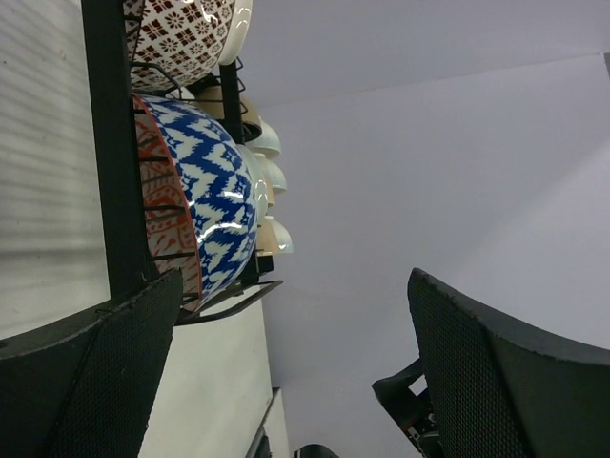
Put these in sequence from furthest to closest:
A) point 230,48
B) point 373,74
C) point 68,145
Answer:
1. point 373,74
2. point 68,145
3. point 230,48

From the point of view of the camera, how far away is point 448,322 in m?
0.107

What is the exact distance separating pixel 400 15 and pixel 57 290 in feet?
2.203

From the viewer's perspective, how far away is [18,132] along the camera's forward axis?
25.7 cm

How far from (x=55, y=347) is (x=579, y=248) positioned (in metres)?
1.091

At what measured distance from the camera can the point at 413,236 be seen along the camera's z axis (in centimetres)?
93.5

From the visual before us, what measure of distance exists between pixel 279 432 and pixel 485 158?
2.778ft

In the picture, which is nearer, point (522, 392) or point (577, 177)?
point (522, 392)

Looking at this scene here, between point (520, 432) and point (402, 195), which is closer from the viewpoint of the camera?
point (520, 432)

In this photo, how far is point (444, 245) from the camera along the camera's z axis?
3.045ft

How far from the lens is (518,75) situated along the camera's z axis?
3.020ft

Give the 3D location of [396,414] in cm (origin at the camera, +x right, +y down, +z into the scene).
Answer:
(12.7, 27.4, 55.4)

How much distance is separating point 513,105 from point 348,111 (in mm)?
411

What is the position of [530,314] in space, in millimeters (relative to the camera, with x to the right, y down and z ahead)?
(541, 203, 908)

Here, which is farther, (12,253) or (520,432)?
(12,253)

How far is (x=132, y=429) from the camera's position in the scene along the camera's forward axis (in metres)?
0.107

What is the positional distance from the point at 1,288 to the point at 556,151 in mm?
1077

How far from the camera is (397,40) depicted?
739 millimetres

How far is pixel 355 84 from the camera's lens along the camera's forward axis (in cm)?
91.1

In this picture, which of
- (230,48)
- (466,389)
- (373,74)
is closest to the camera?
(466,389)

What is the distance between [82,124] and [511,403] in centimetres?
37.3

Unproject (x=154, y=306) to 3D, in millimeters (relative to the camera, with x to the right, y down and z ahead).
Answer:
(-52, 25, 122)

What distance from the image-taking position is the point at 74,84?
1.054 ft
